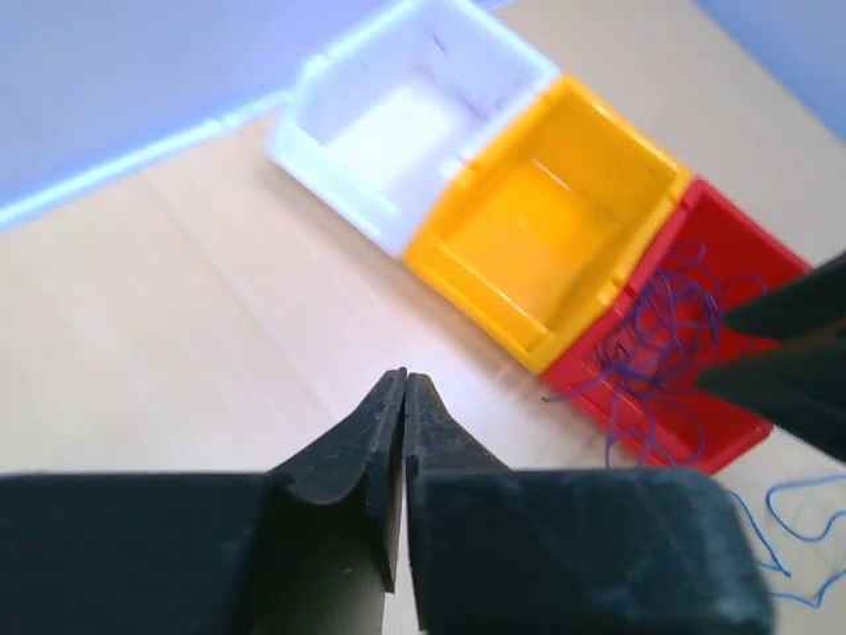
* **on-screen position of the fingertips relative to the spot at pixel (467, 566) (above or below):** above
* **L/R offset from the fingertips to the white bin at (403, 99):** left: 12 millimetres
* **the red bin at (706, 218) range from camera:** 365 millimetres
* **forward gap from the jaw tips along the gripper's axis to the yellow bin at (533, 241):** 221 millimetres
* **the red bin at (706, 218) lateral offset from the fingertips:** right: 205 millimetres
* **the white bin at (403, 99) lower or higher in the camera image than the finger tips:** higher
